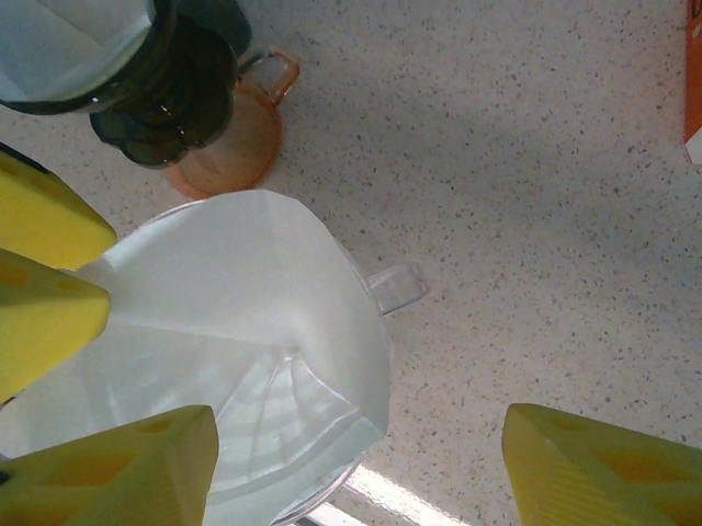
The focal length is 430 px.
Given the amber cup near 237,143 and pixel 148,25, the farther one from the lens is the amber cup near 237,143.
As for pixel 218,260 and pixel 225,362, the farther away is pixel 225,362.
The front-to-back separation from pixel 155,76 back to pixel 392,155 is 4.9 inches.
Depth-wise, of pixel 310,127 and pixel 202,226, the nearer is pixel 202,226.
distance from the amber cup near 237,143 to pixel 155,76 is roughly 5.6 inches
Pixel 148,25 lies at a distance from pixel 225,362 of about 5.6 inches.
